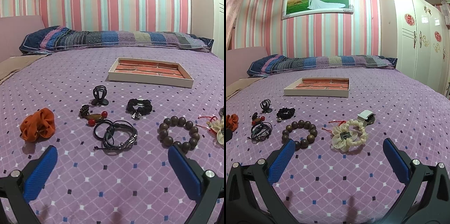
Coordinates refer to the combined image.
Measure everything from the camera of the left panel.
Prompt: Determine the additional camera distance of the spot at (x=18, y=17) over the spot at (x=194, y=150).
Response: 79.7 centimeters.

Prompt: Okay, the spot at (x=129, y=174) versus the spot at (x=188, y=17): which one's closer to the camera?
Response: The spot at (x=129, y=174).

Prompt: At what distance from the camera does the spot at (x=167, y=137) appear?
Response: 24.3 centimeters.

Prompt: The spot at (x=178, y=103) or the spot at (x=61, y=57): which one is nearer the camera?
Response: The spot at (x=178, y=103).

